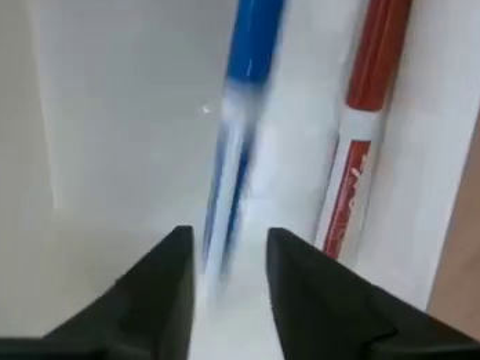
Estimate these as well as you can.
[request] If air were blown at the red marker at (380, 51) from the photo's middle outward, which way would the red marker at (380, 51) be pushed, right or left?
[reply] Right.
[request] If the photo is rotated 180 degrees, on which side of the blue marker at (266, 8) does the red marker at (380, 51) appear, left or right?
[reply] Left.
